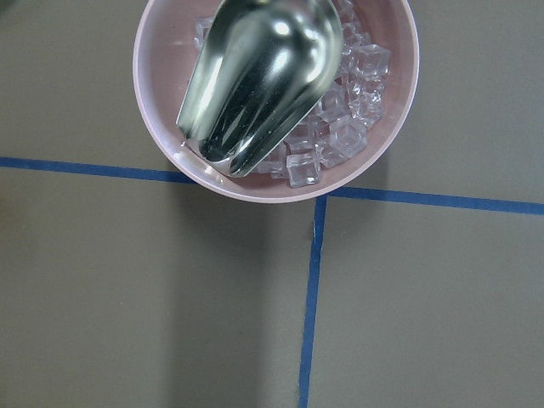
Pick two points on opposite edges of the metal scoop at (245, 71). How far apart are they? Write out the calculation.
Actual size ≈ 9.4 cm
Edges: (200, 51), (314, 103)
Apparent size = √((314 − 200)² + (103 − 51)²) = 125 px
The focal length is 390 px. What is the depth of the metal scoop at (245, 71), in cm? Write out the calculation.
Depth = focal length × actual size / apparent size = 390 × 9.4 / 125 = 29.3 cm
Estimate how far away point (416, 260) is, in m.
0.35
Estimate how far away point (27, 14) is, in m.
0.39
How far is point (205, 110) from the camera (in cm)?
29.9
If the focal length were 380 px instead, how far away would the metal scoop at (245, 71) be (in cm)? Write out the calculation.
Depth = focal length × actual size / apparent size = 380 × 9.4 / 125 = 28.6 cm
